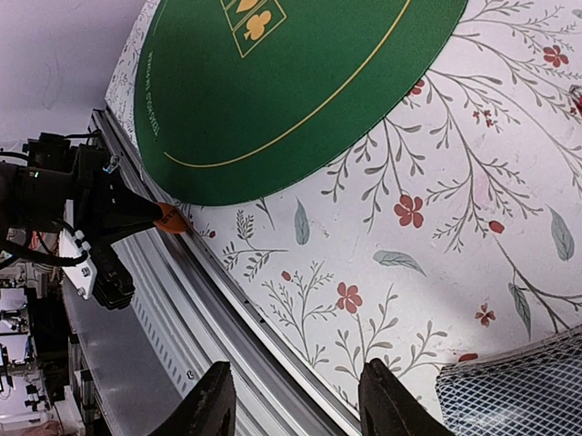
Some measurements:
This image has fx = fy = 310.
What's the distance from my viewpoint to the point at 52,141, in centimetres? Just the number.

37

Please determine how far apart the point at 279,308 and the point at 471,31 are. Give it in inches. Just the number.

9

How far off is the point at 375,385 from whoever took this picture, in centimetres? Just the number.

8

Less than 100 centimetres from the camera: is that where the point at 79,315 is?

yes

